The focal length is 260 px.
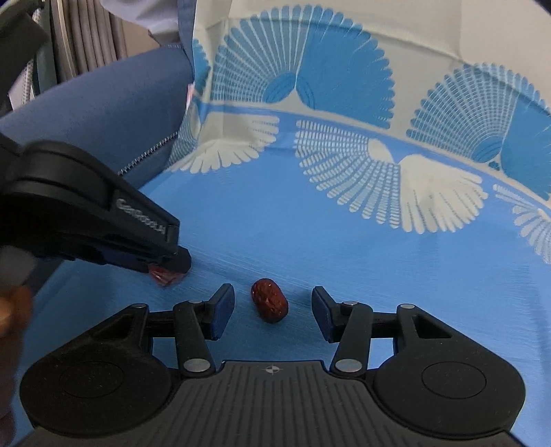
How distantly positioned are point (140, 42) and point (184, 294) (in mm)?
810

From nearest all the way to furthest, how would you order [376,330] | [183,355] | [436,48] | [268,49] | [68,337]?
[183,355]
[376,330]
[68,337]
[436,48]
[268,49]

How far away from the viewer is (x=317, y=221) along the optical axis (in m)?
0.244

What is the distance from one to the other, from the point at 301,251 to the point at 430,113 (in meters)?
0.254

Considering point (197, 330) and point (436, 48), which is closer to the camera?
point (197, 330)

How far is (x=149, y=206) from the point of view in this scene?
0.096m

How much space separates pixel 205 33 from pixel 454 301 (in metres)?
0.480

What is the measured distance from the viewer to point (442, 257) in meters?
0.202

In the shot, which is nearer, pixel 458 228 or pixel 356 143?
pixel 458 228

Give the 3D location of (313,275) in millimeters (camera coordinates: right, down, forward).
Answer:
(31, 36, 201)

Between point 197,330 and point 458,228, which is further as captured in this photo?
point 458,228

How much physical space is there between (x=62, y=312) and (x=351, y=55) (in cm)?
43.0

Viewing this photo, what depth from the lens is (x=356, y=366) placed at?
56 millimetres

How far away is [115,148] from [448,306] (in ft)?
1.229

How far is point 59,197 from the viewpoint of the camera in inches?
2.35

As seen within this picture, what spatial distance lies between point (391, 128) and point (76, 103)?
391mm

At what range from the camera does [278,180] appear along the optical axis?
295 millimetres

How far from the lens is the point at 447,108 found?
25.0 cm

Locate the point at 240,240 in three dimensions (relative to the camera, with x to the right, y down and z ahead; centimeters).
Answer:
(-3.1, 0.9, 23.1)

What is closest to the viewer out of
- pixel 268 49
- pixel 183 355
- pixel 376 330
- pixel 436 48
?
pixel 183 355

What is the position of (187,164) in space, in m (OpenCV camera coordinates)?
(-0.119, -0.091, 0.332)

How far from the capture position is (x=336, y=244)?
0.222 meters

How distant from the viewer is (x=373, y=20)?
22.5 centimetres
